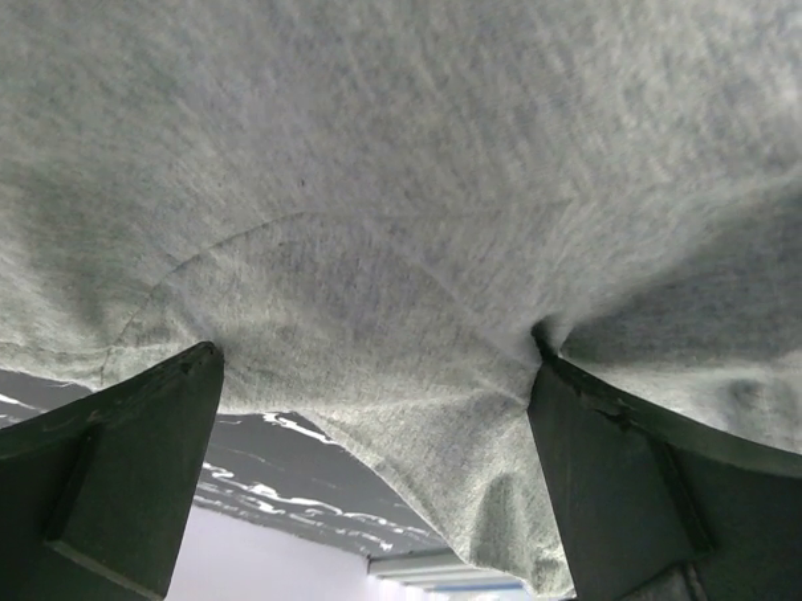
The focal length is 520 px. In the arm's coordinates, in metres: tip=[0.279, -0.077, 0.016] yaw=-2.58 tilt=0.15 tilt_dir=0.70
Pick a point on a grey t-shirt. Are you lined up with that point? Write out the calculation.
Grey t-shirt: pixel (353, 174)
Where the gripper would land: (373, 355)
Gap right in the image: about -0.003 m
Gap up in the image: about 0.068 m
Image right, in the arm's axes = (cos(yaw), sin(yaw)) = (cos(-2.58), sin(-2.58)) = (-0.846, -0.533)
Image up, in the arm's axes = (-sin(yaw), cos(yaw)) = (0.533, -0.846)
Move = gap right * image right + gap up * image up = -0.003 * (-0.846, -0.533) + 0.068 * (0.533, -0.846) = (0.039, -0.056) m
Target = tip + move = (0.279, -0.077) + (0.039, -0.056) = (0.318, -0.133) m
Distance to move = sqrt(0.039^2 + (-0.056)^2) = 0.068 m
Lined up (within 0.02 m)? 0.068 >= 0.02, so no
